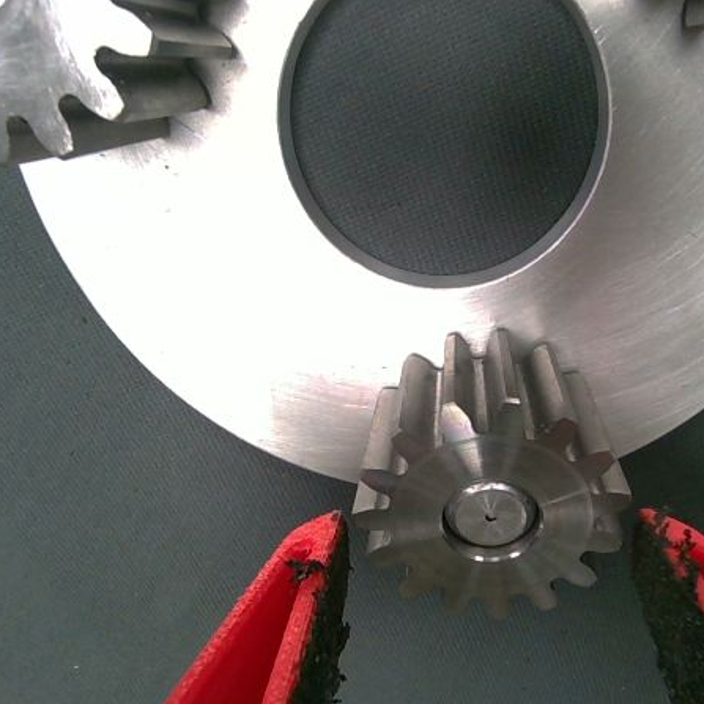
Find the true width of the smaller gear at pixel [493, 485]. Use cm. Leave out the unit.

3.9

